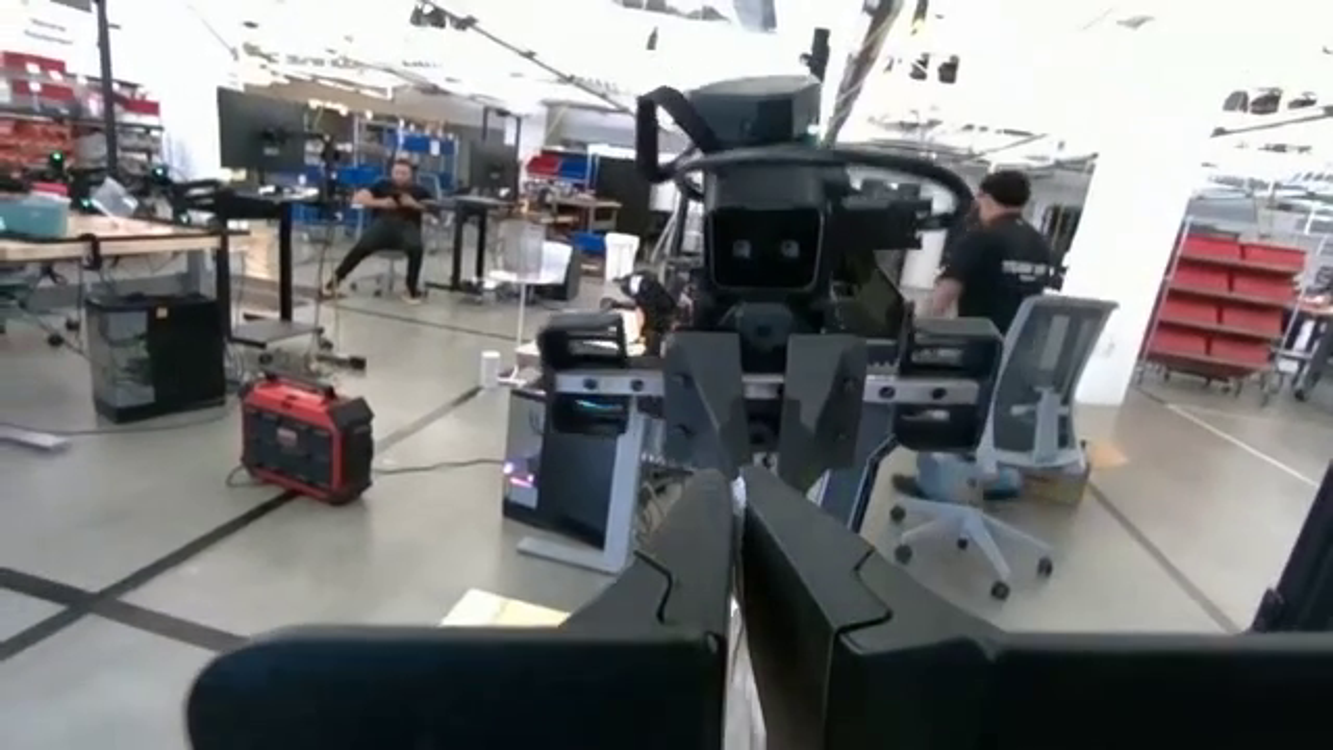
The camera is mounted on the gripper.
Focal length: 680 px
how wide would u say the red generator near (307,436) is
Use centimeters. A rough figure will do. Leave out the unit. 54
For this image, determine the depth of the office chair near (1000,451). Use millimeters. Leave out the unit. 2628
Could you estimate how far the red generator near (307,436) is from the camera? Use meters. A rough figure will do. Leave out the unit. 2.51
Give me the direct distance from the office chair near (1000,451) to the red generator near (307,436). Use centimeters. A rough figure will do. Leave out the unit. 266
